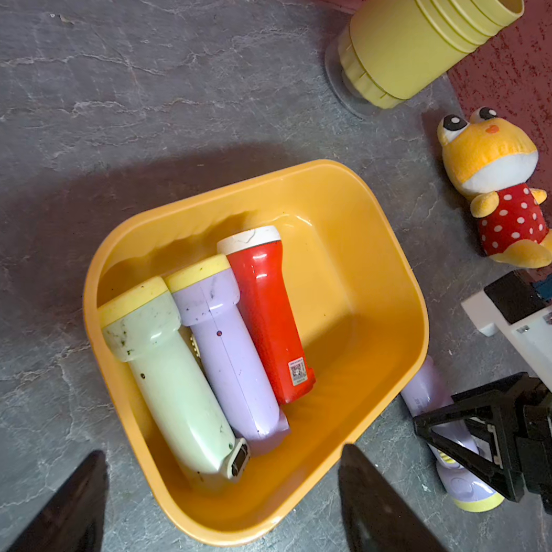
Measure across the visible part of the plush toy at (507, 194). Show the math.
Physical size ≈ 19.5 cm
Edge pixels: (471, 117), (541, 267)
Apparent size = √((541 - 471)² + (267 - 117)²) = 166 px
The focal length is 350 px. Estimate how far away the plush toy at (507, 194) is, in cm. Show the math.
Depth = focal length × physical size / apparent size = 350 × 19.5 / 166 = 41.1 cm
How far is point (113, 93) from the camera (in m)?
0.279
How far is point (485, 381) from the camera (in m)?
0.408
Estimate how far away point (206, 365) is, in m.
0.222
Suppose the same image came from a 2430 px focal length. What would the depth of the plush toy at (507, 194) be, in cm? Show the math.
Depth = focal length × physical size / apparent size = 2430 × 19.5 / 166 = 285.5 cm
